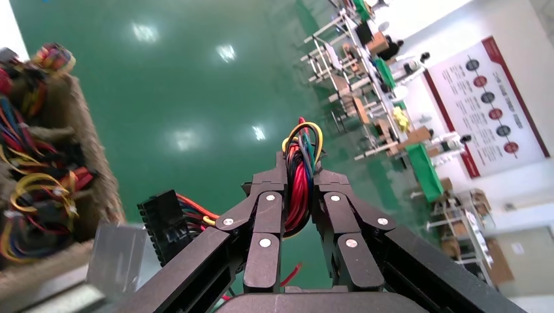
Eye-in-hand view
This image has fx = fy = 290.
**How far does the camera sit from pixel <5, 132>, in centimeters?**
35.0

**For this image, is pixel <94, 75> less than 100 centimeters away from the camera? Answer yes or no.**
No

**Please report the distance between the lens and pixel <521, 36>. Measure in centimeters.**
625.7

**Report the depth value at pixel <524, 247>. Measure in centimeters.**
641.1

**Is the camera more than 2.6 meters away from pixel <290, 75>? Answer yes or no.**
Yes

